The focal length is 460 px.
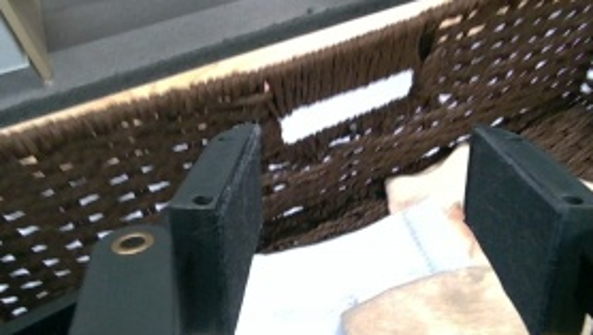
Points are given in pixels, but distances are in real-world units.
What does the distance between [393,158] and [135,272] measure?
22.1cm

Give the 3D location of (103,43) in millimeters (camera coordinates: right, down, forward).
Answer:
(-610, -393, 1464)

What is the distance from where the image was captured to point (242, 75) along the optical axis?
19.2cm

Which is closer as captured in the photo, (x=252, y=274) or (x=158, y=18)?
(x=252, y=274)

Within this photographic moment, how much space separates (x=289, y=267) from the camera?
24.5 cm

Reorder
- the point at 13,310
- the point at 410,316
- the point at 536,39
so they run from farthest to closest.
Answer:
1. the point at 536,39
2. the point at 13,310
3. the point at 410,316

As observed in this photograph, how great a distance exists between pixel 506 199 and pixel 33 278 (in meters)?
0.210

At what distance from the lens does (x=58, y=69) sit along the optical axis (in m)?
1.393

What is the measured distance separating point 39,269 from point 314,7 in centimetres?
144.4

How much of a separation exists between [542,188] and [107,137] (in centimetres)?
15.9

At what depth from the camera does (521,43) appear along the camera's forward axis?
25.3 centimetres

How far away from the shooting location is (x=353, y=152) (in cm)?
24.8

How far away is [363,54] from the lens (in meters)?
0.210

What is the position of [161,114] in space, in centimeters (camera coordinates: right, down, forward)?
(-5.4, -2.2, 18.8)

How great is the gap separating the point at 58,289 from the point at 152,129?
0.098m

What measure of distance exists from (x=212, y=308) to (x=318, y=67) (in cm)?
14.5

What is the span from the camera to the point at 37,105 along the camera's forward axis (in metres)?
1.278

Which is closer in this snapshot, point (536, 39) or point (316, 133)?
point (316, 133)

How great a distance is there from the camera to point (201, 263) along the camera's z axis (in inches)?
2.93

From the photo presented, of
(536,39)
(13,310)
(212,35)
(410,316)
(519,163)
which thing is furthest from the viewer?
(212,35)

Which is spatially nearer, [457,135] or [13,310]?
[13,310]

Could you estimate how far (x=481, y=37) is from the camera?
0.778 ft

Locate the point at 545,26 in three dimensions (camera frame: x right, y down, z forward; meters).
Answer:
(0.142, -0.080, 0.253)
